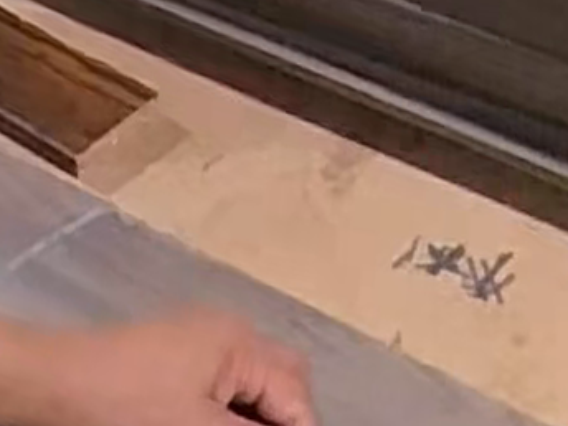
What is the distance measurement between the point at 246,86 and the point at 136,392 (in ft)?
0.896

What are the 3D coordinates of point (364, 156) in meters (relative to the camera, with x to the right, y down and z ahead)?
(0.042, -0.030, 0.669)

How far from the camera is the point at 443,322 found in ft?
1.927

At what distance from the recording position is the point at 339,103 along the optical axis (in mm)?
668

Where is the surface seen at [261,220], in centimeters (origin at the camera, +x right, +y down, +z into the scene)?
(-1.1, 0.3, 62.6)

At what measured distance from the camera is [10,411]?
17.79 inches

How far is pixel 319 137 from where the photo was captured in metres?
0.676

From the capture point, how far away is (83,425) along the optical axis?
0.456 m

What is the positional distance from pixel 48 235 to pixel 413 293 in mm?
175

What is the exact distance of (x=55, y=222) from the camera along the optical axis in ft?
2.030

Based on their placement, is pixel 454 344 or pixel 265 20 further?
pixel 265 20

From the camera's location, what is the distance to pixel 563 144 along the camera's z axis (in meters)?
0.613

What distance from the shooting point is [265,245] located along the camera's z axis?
61.4 cm

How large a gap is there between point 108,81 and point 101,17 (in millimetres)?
48

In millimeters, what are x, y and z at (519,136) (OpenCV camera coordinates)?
(117, -38, 624)

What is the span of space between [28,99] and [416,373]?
255 millimetres

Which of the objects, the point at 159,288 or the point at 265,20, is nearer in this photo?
the point at 159,288

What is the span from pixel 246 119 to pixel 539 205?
0.163m

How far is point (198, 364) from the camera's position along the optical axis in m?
0.471

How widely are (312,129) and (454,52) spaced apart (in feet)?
0.328
